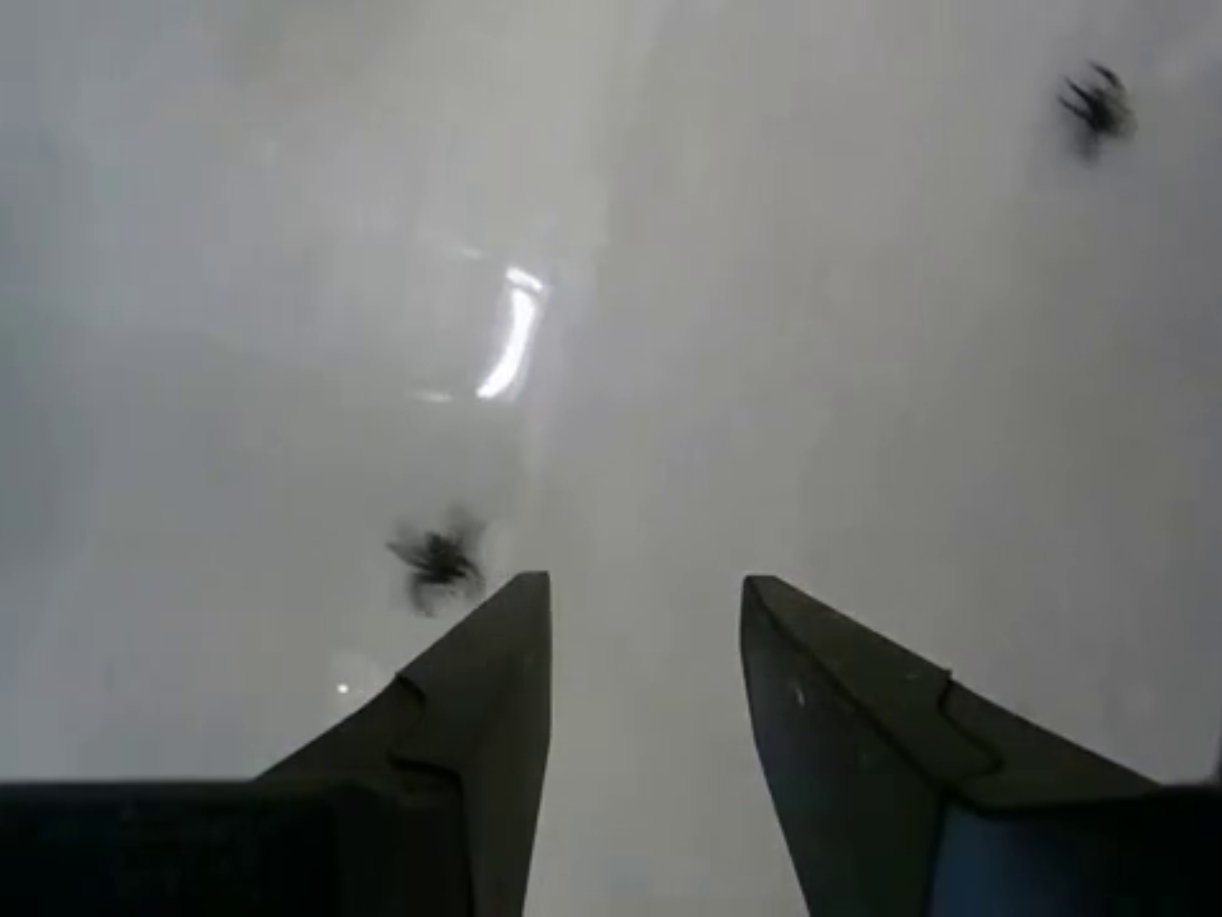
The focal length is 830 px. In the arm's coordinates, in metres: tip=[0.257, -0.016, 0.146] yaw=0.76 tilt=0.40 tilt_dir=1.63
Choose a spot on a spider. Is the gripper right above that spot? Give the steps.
Spider: pixel (434, 551)
Spot straight below the gripper: (480, 505)
Offset right in the picture ≈ -0.014 m
Offset up in the picture ≈ -0.014 m
Picture right, in the arm's axes = (cos(yaw), sin(yaw)) = (cos(0.76), sin(0.76)) = (0.725, 0.689)
Picture up, in the arm's axes = (-sin(yaw), cos(yaw)) = (-0.689, 0.725)
Move = offset right × picture right + offset up × picture up = -0.014 × (0.725, 0.689) + (-0.014) × (-0.689, 0.725) = (-0.001, -0.020) m
New position = tip + move = (0.257, -0.016) + (-0.001, -0.020) = (0.256, -0.036) m
Length of the move = √((-0.001)² + (-0.020)²) = 0.02002 m
Lined up (within 0.02 m)? 0.02002 ≥ 0.02, so no
